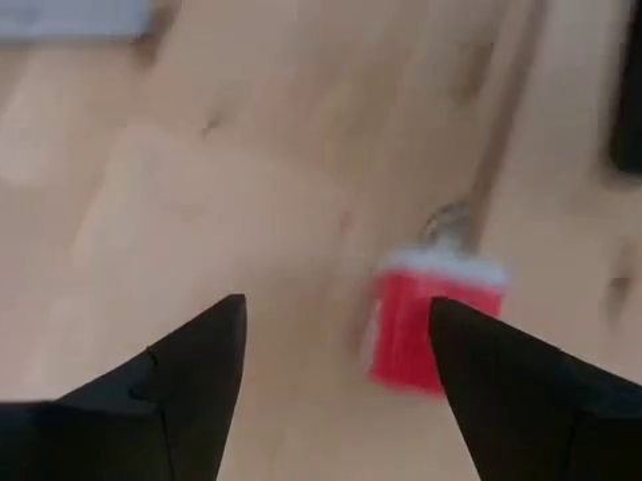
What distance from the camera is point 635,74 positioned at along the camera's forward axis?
10.8 centimetres

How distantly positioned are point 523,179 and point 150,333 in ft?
0.455

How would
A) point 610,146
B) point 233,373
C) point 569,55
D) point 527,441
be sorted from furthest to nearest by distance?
point 569,55 > point 610,146 > point 233,373 > point 527,441

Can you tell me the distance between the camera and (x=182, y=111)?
152 millimetres

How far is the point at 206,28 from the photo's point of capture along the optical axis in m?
0.158

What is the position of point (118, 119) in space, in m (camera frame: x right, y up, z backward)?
(-0.072, 0.043, -0.151)

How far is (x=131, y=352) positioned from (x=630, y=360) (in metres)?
0.166

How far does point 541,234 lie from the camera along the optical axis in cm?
15.3

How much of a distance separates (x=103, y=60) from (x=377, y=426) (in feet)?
0.523

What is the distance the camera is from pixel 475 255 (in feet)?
0.493

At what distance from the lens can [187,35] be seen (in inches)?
6.18

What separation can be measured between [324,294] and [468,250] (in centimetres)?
5.2

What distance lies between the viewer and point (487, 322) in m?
0.091

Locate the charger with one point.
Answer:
(425, 332)

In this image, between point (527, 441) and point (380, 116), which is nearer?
point (527, 441)

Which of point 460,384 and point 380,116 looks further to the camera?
point 380,116

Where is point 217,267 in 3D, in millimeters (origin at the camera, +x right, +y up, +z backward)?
(-35, -9, -144)

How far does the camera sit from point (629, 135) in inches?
4.36
